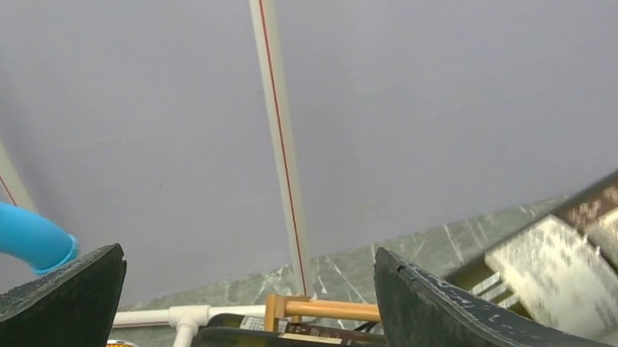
Q: How far do I need to slide sideways to line up with the wine bottle at <601, 257>?
A: Right by 16 cm.
Q: Estimate the camera's range to the wine bottle at <601, 257>.
A: Roughly 19 cm.
